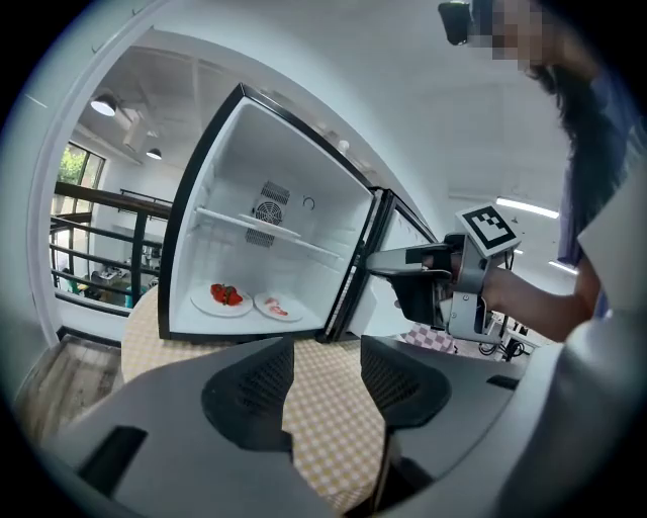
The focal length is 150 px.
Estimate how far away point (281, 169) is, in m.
0.391
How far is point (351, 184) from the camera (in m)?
0.377
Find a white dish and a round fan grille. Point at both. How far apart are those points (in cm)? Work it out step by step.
White dish: pixel (288, 305), depth: about 46.2 cm
Round fan grille: pixel (268, 210), depth: about 43.3 cm
Gap in the image plane: about 29.5 cm
Depth gap = 46.2 - 43.3 = 2.9 cm
Total distance = sqrt(gap in the image plane^2 + depth gap^2) = sqrt(29.5^2 + 2.9^2) = 29.6 cm
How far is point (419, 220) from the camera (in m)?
0.475
